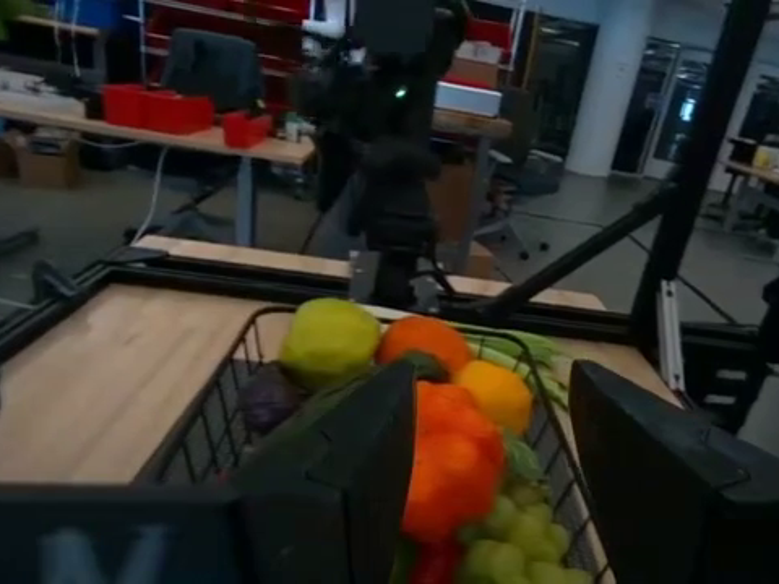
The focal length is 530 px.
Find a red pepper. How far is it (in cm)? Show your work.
Location: (438, 560)
Endpoints: (416, 562), (460, 562)
Size in the image = 460 - 416 = 44 px
Actual size ≈ 2.1 cm
Depth = focal length · actual size / size in the image = 530 · 2.1 / 44 = 25.3 cm
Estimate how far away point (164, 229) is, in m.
2.931
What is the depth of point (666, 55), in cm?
503.5
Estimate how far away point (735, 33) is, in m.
0.602
